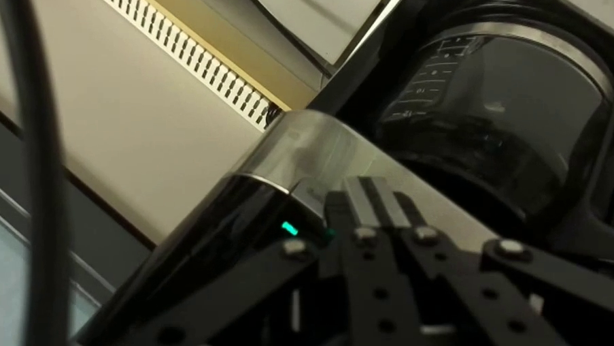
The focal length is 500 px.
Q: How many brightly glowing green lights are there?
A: There is one brightly glowing green light.
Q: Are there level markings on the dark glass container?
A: Yes, there are level markings on the dark glass container.
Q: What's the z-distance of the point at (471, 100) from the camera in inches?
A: Its depth is about 11.2 inches.
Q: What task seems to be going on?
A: The gripper seems to be reaching toward the front of a coffee maker, perhaps to work its switch.
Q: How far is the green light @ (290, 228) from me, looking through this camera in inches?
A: Around 7.2 inches.
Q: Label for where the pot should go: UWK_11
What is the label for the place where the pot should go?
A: The pot should go to UWK_11.
